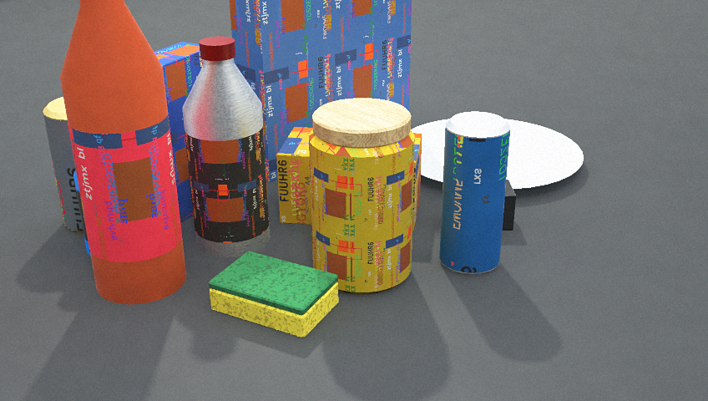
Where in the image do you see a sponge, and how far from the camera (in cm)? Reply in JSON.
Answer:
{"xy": [275, 293], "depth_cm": 63.0}

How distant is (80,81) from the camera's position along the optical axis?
588mm

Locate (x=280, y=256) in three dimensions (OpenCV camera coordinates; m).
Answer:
(-0.066, 0.050, 0.737)

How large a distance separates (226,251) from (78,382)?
0.636 feet

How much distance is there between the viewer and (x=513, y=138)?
38.30 inches

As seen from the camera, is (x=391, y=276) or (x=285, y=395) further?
(x=391, y=276)

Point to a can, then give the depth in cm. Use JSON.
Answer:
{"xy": [473, 191], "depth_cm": 66.5}

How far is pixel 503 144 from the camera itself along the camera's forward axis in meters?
0.654

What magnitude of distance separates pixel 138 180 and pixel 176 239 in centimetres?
7.1

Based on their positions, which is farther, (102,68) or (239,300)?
(239,300)

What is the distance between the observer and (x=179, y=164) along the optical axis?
77.5 cm

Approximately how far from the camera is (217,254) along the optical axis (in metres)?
0.736

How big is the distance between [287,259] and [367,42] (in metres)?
0.305

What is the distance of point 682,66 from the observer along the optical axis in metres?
1.256

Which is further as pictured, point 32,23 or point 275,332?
point 32,23

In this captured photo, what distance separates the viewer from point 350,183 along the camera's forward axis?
0.627 metres

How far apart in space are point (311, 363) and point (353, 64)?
419 mm

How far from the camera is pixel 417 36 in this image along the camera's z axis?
1.431 m

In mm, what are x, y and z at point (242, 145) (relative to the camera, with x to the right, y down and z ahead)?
(-95, -47, 694)
